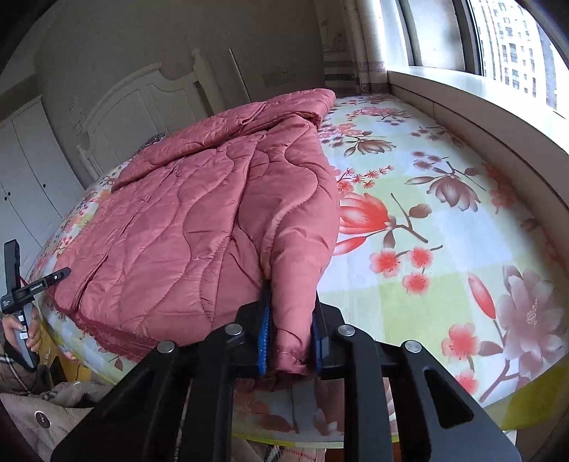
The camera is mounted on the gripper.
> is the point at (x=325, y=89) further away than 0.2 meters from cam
yep
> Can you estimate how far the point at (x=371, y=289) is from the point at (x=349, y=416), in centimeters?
8.6 centimeters
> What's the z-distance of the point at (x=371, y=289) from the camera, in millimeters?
120 millimeters
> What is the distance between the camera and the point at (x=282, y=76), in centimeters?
95.9 centimeters
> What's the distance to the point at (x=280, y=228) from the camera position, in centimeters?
13.5 centimeters
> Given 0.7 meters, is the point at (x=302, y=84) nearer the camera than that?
nope
